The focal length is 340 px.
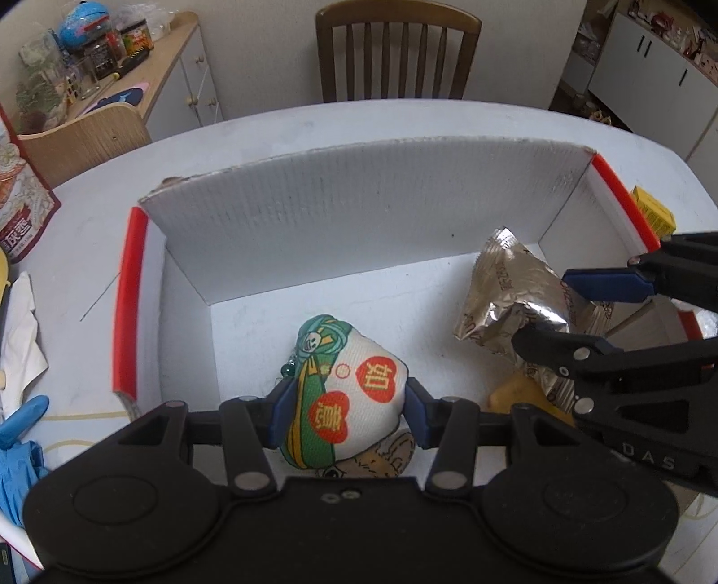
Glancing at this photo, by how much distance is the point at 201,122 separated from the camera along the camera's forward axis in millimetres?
604

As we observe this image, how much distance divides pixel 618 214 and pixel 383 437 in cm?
19.3

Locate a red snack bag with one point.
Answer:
(18, 198)

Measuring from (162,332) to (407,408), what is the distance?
0.381 feet

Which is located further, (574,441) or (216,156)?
(216,156)

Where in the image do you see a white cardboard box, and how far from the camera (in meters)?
[359,216], 0.187 meters

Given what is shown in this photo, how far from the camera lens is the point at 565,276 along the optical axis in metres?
0.156

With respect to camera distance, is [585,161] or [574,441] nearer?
[574,441]

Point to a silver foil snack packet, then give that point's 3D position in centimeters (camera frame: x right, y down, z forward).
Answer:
(498,288), at (7.1, -0.9, 15.2)

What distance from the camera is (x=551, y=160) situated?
0.167 meters

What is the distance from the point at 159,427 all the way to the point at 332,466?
0.287 ft

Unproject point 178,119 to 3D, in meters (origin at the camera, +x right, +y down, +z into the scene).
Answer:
(-0.299, -0.321, 0.455)

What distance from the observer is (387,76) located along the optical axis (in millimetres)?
794

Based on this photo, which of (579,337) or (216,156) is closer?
(579,337)

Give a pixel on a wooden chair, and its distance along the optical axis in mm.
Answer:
(404, 60), 755 mm

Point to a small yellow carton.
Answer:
[653, 214]

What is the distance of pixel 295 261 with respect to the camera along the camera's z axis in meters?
0.208

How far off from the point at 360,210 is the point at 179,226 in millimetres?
99

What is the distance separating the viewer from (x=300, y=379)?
0.152 metres

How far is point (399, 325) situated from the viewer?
0.723ft

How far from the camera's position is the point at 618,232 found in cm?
15.9

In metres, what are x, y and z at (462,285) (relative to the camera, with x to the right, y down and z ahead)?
(0.080, -0.016, 0.235)
